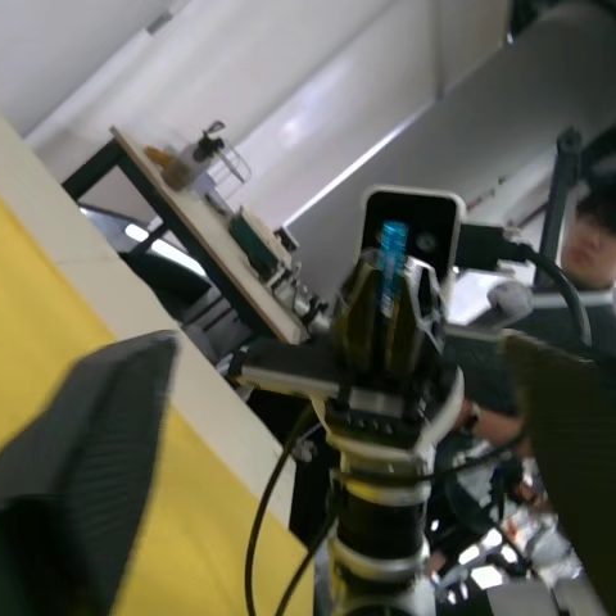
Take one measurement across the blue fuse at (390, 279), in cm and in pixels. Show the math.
Physical span ≈ 3.2 cm
Endpoints: (387, 316), (395, 223)
Span in the image = √((395 - 387)² + (316 - 223)²) = 93 px
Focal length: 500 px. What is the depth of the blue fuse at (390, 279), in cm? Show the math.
Depth = focal length × physical span / span in the image = 500 × 3.2 / 93 = 17.2 cm
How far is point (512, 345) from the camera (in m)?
0.10
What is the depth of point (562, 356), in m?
0.08
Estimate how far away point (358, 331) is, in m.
0.18
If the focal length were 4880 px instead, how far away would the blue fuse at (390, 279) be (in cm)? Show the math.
Depth = focal length × physical span / span in the image = 4880 × 3.2 / 93 = 167.9 cm
